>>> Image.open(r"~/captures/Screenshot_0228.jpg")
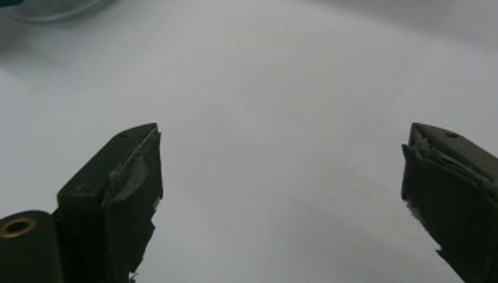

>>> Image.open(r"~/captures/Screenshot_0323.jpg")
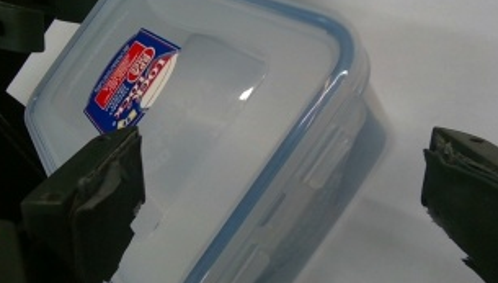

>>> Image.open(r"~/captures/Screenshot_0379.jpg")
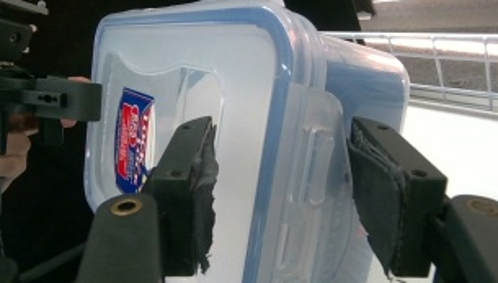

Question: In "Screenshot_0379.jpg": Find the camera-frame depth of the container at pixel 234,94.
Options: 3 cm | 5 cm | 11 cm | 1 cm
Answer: 11 cm

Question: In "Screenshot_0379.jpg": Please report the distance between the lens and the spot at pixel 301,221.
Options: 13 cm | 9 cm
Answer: 9 cm

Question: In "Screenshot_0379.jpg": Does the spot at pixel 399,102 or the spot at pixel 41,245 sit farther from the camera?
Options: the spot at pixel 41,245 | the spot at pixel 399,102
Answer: the spot at pixel 41,245

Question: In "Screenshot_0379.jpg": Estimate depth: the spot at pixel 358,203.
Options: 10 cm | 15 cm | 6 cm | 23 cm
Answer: 10 cm

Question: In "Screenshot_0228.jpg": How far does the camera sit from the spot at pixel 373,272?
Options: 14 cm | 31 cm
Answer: 14 cm

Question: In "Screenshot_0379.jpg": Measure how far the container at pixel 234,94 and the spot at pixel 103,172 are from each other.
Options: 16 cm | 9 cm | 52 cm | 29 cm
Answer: 16 cm

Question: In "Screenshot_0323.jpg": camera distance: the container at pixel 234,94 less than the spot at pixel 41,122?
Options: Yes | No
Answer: Yes

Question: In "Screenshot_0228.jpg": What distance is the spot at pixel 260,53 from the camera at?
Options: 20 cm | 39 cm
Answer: 20 cm

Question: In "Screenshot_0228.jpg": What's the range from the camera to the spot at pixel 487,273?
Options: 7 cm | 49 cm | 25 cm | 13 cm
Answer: 7 cm

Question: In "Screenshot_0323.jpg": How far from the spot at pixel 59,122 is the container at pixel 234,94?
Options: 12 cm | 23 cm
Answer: 12 cm

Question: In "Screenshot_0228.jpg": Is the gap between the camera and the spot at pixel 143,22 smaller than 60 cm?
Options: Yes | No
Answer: Yes

